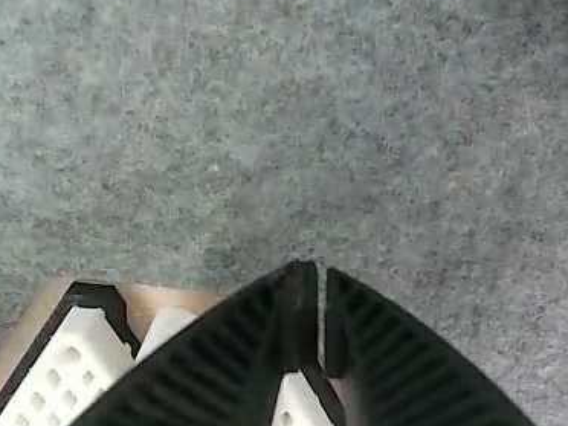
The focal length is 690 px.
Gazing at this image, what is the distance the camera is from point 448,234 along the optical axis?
21.1 cm

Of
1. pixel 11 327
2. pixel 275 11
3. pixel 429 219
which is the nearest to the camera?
pixel 275 11

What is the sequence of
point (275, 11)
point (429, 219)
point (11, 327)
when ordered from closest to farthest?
point (275, 11) → point (429, 219) → point (11, 327)

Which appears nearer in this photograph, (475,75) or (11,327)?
(475,75)

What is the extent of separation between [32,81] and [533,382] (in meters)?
0.185

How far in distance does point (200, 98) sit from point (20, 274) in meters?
0.084

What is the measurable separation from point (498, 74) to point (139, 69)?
0.331ft

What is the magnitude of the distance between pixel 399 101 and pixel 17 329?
0.481 ft

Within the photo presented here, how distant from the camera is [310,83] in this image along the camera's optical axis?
19.3 cm

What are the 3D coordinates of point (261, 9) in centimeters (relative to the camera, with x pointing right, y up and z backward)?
(-0.6, 5.5, -18.6)

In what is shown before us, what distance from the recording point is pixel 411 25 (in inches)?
7.22

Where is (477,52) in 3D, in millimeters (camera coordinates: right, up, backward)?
(53, 45, -185)

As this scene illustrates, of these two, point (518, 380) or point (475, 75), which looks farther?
point (518, 380)

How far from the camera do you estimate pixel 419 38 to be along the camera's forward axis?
0.185 meters

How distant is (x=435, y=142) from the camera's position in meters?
0.198

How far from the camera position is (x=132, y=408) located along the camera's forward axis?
95mm

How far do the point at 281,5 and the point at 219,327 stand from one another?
0.338ft

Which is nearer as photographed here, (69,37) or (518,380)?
(69,37)

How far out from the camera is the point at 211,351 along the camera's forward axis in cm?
10.9

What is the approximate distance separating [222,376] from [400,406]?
0.026 metres

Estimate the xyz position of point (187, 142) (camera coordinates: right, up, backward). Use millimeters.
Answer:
(-28, 21, -205)

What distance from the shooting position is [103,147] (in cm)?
20.9

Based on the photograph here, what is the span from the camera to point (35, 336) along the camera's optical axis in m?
0.244
